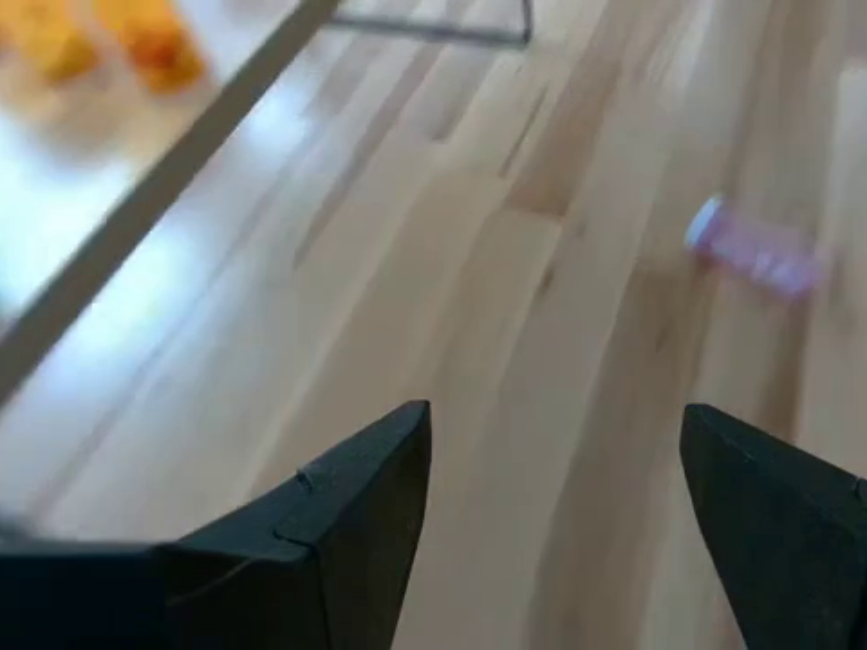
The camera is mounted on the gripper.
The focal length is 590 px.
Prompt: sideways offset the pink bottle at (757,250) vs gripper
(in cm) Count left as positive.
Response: -11.5

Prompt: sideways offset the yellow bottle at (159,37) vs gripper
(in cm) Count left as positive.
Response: 11.6

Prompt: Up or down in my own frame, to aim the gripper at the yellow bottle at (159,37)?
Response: up

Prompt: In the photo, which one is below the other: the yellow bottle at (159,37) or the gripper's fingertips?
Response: the gripper's fingertips

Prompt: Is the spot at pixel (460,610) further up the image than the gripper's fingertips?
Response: no

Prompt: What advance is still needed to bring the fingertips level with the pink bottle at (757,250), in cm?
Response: 20.2

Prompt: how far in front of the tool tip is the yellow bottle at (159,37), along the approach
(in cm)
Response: 9.4

